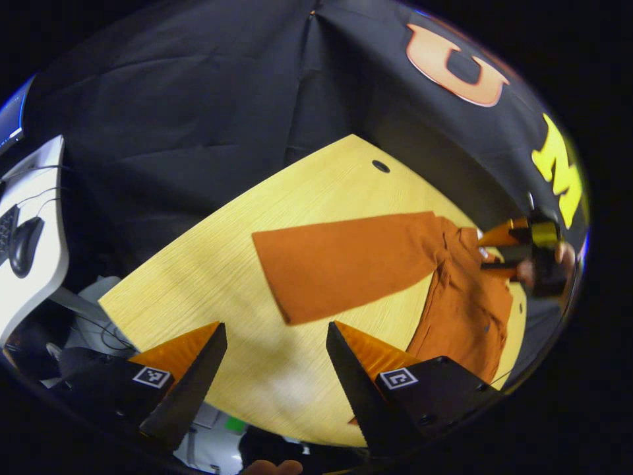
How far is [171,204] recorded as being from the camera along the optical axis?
63.5 cm

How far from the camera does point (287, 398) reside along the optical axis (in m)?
0.144

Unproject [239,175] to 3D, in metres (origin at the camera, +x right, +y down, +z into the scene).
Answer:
(-0.266, -0.249, 0.676)

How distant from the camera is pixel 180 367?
0.065 metres

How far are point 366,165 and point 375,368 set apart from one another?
1.554 feet

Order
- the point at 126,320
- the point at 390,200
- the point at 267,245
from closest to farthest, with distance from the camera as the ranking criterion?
the point at 126,320 → the point at 267,245 → the point at 390,200

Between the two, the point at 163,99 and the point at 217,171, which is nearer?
the point at 163,99

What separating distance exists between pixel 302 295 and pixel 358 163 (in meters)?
0.380

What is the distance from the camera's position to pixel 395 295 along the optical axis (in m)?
0.266

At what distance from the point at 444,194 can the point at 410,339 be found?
54.6cm

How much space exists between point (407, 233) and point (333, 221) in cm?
14.4

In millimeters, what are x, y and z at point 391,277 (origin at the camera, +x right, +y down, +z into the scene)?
(106, 62, 279)

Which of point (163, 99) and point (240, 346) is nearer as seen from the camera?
point (240, 346)

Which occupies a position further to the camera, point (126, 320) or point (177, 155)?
point (177, 155)

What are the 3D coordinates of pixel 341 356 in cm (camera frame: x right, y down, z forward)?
(1.8, 7.7, 10.4)

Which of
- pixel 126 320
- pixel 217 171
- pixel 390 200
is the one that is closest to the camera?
pixel 126 320

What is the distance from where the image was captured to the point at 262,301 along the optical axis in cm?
19.7

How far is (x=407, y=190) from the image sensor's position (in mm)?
472

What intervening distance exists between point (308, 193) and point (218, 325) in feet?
0.834

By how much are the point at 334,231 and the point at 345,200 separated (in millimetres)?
88

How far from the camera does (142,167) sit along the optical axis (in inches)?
17.56

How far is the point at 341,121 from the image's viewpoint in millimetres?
599

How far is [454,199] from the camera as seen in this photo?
1.870ft
